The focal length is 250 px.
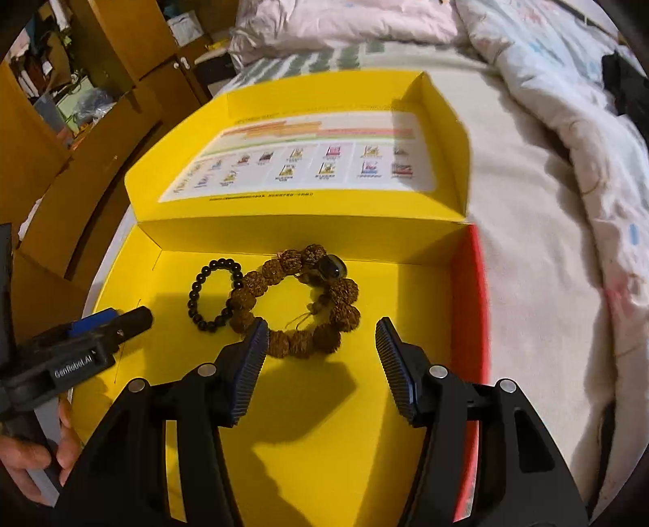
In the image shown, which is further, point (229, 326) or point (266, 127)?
point (266, 127)

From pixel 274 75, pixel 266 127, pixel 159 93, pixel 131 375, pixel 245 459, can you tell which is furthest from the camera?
pixel 159 93

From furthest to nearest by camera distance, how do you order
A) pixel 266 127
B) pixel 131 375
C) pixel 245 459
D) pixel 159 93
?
1. pixel 159 93
2. pixel 266 127
3. pixel 131 375
4. pixel 245 459

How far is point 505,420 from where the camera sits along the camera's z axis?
1.82 inches

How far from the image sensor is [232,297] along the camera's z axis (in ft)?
0.629

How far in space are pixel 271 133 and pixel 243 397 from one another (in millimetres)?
291

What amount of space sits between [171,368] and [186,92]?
154.9cm

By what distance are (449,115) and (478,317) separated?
0.502 feet

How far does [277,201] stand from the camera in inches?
7.44

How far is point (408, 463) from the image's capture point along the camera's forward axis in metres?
0.116

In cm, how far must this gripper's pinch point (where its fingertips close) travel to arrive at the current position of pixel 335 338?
3.4

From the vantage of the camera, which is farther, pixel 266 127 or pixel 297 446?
pixel 266 127

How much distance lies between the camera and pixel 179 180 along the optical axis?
26.0 centimetres

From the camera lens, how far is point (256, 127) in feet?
1.013

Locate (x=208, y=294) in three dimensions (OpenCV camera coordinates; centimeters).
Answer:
(-10.6, 3.2, 22.0)

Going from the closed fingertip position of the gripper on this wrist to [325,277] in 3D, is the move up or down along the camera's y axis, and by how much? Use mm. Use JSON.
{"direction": "up", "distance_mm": 25}

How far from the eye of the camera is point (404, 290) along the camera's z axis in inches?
7.22

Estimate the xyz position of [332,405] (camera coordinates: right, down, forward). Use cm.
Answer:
(0.8, 9.7, 14.9)

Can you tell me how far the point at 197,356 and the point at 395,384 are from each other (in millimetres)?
175

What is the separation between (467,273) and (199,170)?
0.951 feet

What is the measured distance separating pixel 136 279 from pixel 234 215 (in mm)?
163

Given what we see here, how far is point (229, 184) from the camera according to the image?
22.2cm

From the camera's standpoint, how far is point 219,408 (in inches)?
2.45

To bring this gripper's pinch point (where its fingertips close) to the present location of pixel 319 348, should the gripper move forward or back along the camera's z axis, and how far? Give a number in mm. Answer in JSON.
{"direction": "forward", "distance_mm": 30}

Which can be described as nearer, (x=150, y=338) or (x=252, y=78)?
(x=150, y=338)

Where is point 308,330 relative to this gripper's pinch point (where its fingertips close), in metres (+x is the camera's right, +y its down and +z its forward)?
(-0.009, 0.011, 0.038)

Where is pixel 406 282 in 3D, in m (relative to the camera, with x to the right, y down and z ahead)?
(0.066, 0.017, 0.186)
